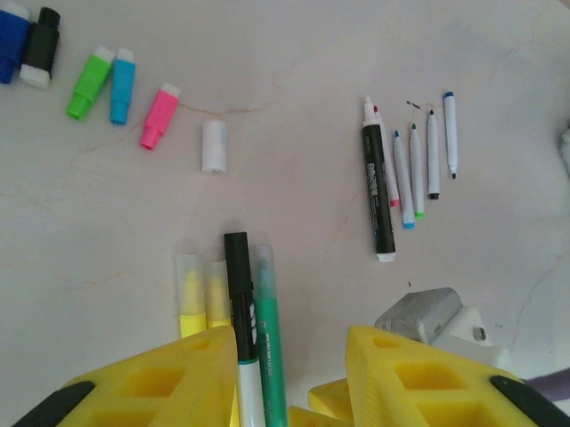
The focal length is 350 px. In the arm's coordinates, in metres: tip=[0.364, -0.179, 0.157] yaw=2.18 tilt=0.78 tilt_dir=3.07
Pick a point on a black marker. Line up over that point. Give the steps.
Black marker: pixel (378, 191)
Going straight down, the gripper lands at: (172, 297)
Offset right in the image ~ 0.160 m
Offset up in the image ~ 0.076 m
Image right, in the arm's axes = (cos(yaw), sin(yaw)) = (cos(2.18), sin(2.18)) = (-0.572, 0.820)
Image up, in the arm's axes = (-sin(yaw), cos(yaw)) = (-0.820, -0.572)
Move = offset right * image right + offset up * image up = 0.160 * (-0.572, 0.820) + 0.076 * (-0.820, -0.572) = (-0.154, 0.088) m
New position = tip + move = (0.364, -0.179) + (-0.154, 0.088) = (0.210, -0.091) m
Distance to move = sqrt((-0.154)**2 + 0.088**2) = 0.177 m
Already lined up (within 0.02 m)? 0.177 >= 0.02, so no
